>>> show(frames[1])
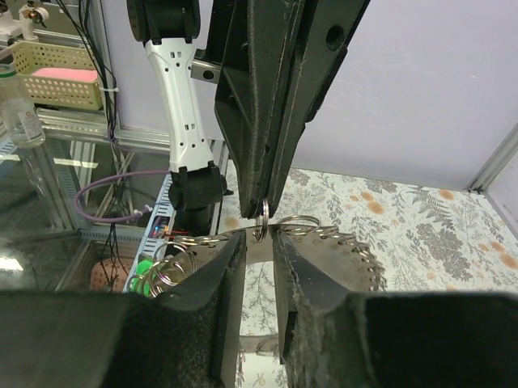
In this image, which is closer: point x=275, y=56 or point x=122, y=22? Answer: point x=275, y=56
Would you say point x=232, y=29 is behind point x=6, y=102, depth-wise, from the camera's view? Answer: no
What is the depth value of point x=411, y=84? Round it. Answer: 72 centimetres
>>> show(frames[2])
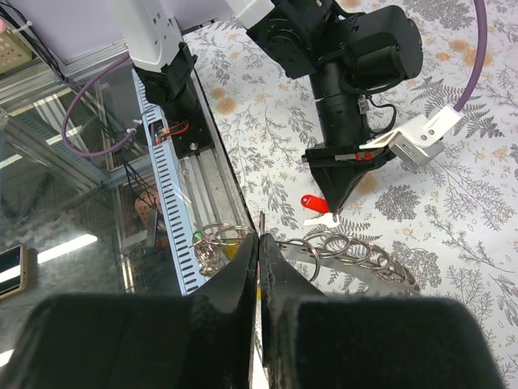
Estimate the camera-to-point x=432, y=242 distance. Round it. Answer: 43 centimetres
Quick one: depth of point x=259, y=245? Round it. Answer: 13 centimetres
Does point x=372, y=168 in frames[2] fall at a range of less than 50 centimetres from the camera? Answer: yes
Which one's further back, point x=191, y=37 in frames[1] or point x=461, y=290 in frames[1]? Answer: point x=461, y=290 in frames[1]
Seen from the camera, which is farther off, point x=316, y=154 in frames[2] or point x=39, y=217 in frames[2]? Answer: point x=39, y=217 in frames[2]
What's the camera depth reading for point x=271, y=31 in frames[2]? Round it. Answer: 31 centimetres
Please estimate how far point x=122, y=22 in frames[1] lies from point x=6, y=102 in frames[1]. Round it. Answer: 28 centimetres
